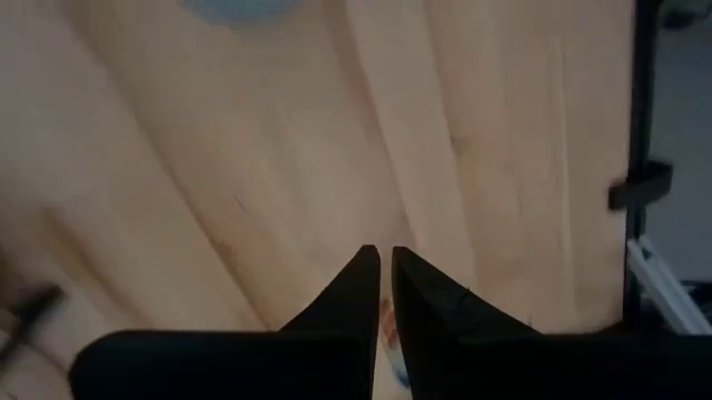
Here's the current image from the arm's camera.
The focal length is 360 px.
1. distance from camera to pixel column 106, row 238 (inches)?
9.4
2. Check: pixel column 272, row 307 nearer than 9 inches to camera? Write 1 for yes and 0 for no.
0
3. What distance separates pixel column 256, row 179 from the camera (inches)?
9.8
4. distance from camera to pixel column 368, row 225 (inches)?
11.2
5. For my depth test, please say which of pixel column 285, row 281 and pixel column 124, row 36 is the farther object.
pixel column 285, row 281
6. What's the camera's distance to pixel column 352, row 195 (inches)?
10.7
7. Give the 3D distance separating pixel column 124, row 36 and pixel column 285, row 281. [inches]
7.6
